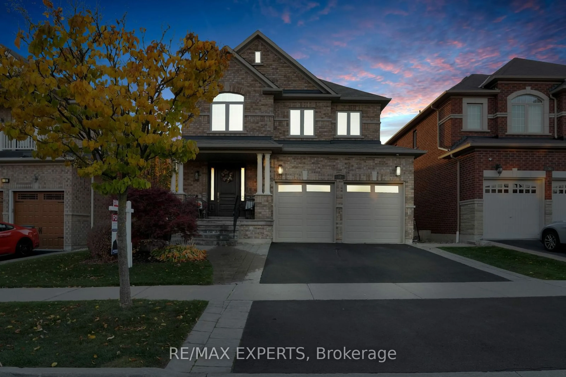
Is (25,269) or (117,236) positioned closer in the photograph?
(117,236)

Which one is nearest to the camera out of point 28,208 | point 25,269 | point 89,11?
point 89,11

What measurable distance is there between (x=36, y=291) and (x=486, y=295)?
926 centimetres

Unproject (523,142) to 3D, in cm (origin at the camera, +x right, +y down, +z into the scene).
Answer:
(981, -186, 1648)

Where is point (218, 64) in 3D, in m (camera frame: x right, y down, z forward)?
(-1.06, -2.04, 6.64)

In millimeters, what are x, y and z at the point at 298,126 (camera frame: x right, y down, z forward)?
(735, -2888, 18703)

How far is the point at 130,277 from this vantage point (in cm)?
952

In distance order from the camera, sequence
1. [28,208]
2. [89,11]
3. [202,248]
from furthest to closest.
[28,208] > [202,248] > [89,11]

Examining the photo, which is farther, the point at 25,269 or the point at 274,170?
the point at 274,170

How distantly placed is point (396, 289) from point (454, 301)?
1337 mm

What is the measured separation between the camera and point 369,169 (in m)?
16.9

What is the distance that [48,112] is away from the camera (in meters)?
5.57

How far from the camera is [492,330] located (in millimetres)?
5719

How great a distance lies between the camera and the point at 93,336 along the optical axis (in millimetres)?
5199

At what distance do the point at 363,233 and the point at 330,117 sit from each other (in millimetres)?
5592

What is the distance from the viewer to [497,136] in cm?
1805

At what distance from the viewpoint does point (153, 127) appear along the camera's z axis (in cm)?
605

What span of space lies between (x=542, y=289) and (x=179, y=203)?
981 centimetres

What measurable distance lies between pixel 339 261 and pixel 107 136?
8127mm

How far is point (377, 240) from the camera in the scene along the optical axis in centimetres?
1688

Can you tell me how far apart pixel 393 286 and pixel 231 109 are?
11.6 meters

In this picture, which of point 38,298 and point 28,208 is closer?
point 38,298

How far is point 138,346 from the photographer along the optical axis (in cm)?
488
